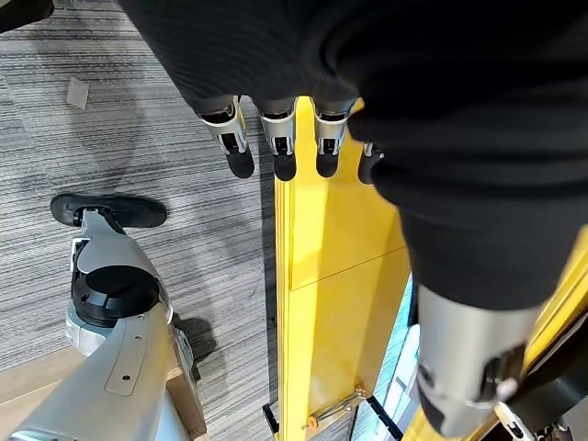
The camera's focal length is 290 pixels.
Measured from the camera, the spot at column 514, row 314 is 6.1 centimeters away.
The spot at column 171, row 239 lies at a distance from the spot at column 142, row 220 of about 8.7 centimeters.
In the real scene, the spot at column 519, row 170 and the spot at column 514, row 314 are separated by 3.2 centimeters, point to point.
The spot at column 142, row 220 appears at a camera distance of 62.1 centimeters.
Of the spot at column 171, row 239 and the spot at column 519, row 170, nearest the camera position is the spot at column 519, row 170.
